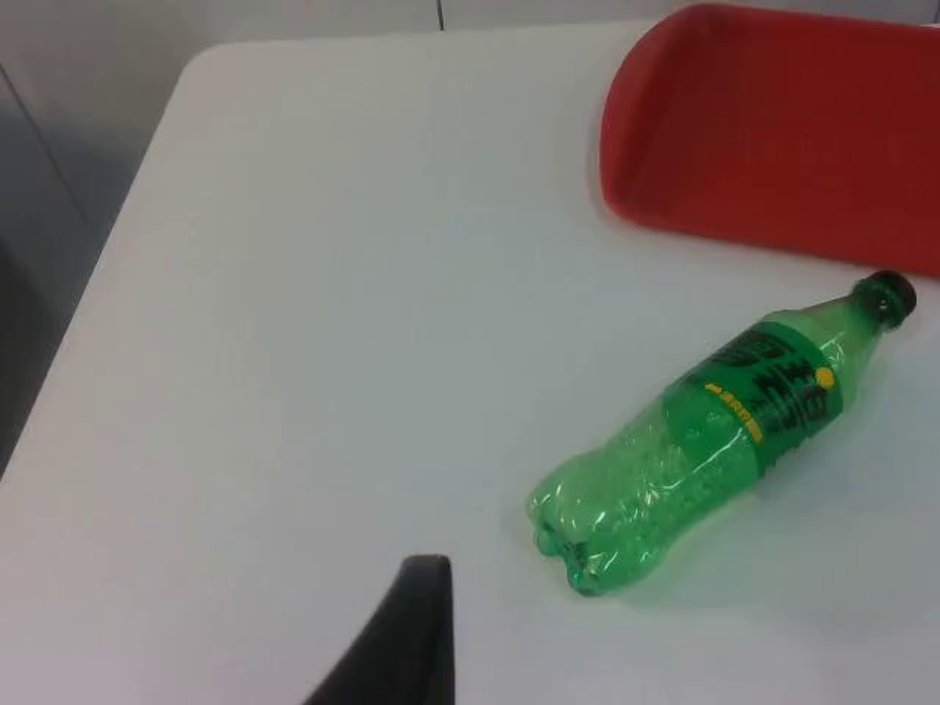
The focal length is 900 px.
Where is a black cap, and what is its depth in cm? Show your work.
Pixel: (886, 293)
Opposite edges: (868, 276), (907, 315)
Apparent size = sqrt((907 - 868)^2 + (315 - 276)^2) = 55 px
Physical size: about 2.8 cm
Distance = focal length * physical size / apparent size = 900 * 2.8 / 55 = 45.8 cm
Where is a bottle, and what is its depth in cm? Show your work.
Pixel: (608, 513)
Opposite edges: (689, 373), (767, 469)
Apparent size = sqrt((767 - 689)^2 + (469 - 373)^2) = 124 px
Physical size: about 5.6 cm
Distance = focal length * physical size / apparent size = 900 * 5.6 / 124 = 40.6 cm
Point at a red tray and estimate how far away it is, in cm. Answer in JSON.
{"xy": [765, 128], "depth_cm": 62.4}
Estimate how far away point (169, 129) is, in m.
0.690
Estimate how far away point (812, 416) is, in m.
0.426
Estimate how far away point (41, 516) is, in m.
0.480
